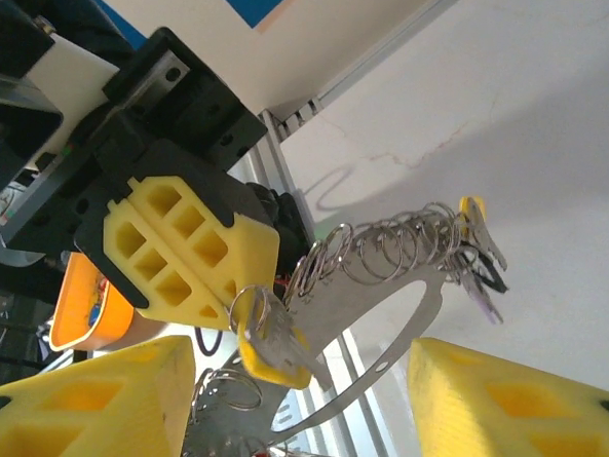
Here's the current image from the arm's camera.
Prompt: How far left/right must the TCP travel to sit in line with the yellow-tagged key at <272, 349>? Roughly is fine.
Response: left: 1 centimeter

Prompt: How far away along the pointing direction is the yellow-tagged key at <272, 349> from the gripper fingertips?
A: 6 centimeters
B: 2 centimeters
C: 3 centimeters
D: 1 centimeter
Response: C

